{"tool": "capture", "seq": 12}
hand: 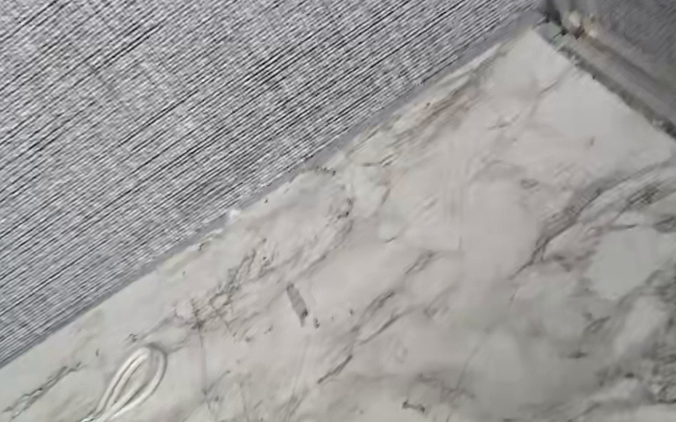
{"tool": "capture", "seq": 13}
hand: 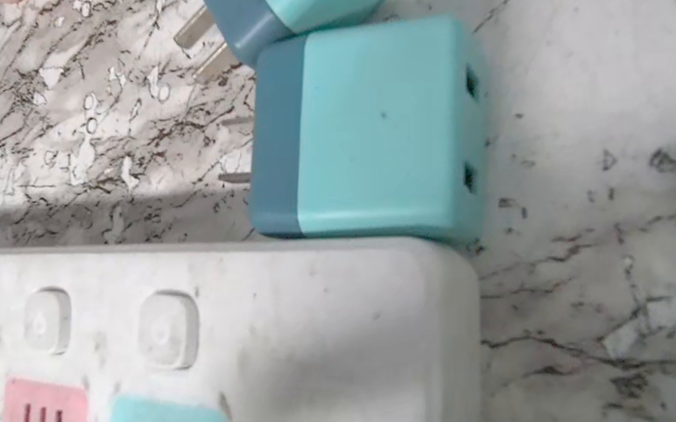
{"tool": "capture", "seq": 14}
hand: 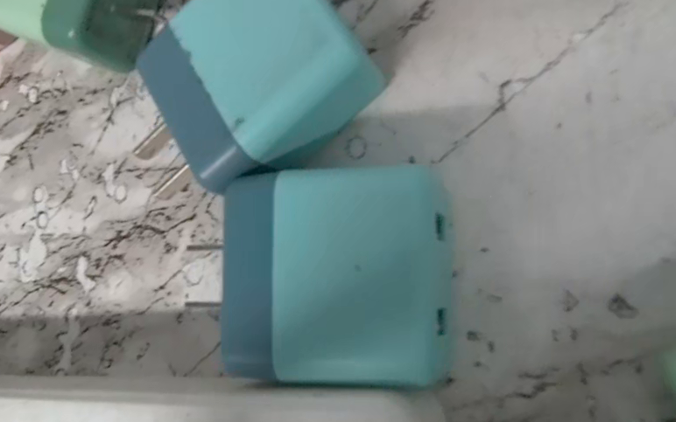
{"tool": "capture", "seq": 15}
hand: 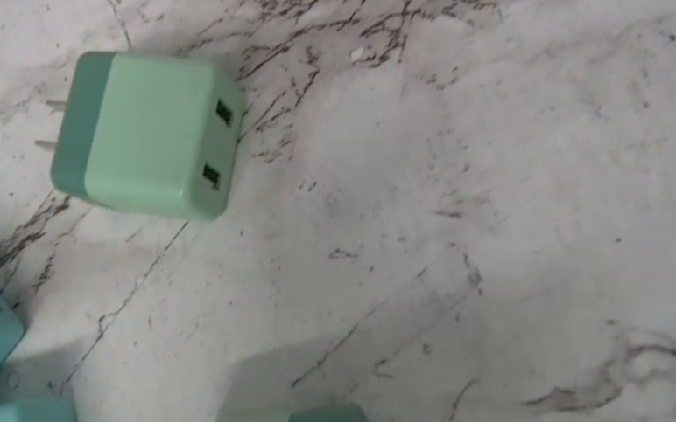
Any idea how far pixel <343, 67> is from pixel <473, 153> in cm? 4.6 cm
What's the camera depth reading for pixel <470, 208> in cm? 16.1 cm
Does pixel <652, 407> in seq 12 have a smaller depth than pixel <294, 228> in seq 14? no
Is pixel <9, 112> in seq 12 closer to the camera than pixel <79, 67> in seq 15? no
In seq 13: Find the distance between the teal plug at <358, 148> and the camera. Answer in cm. 11.5 cm
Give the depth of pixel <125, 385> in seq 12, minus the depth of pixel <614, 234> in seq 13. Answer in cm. 39.7 cm
